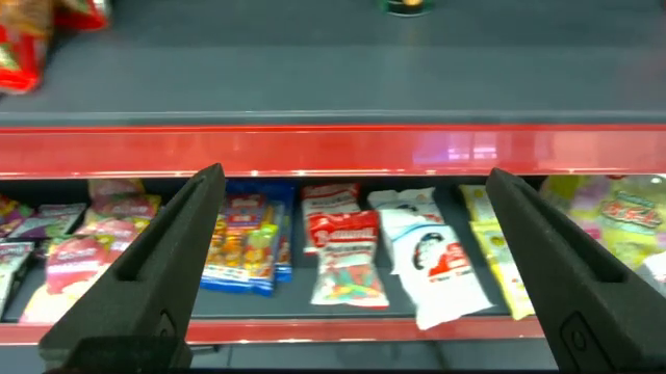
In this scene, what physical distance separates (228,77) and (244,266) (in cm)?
33.3

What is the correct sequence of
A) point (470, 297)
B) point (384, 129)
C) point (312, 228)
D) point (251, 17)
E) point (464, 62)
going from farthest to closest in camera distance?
1. point (312, 228)
2. point (470, 297)
3. point (251, 17)
4. point (464, 62)
5. point (384, 129)

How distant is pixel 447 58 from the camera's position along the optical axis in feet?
0.98

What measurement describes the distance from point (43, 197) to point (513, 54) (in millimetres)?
830

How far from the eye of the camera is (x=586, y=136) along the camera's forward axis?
240mm

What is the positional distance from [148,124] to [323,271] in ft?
1.21

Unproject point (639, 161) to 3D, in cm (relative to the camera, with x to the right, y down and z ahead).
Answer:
(22.5, -2.4, 24.8)

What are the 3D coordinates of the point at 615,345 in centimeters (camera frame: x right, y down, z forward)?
(6.1, 3.2, 7.3)

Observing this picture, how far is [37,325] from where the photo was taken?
521 millimetres

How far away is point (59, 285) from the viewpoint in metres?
0.54

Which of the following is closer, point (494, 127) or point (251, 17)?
point (494, 127)

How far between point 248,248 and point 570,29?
1.648 ft

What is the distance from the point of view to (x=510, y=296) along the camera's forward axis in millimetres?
528

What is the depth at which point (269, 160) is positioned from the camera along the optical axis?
0.24 m

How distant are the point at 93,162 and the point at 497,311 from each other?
0.55 metres

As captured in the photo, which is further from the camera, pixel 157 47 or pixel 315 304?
pixel 315 304

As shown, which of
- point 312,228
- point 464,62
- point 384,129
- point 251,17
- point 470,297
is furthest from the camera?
point 312,228

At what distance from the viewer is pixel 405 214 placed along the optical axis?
0.56m

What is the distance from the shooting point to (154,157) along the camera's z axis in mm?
244

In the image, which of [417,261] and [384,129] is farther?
[417,261]

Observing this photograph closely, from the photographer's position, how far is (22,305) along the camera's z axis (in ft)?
1.81

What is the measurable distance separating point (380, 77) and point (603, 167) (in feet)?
0.58

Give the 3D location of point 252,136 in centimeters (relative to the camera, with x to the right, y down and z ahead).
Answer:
(-5.5, -4.0, 23.8)
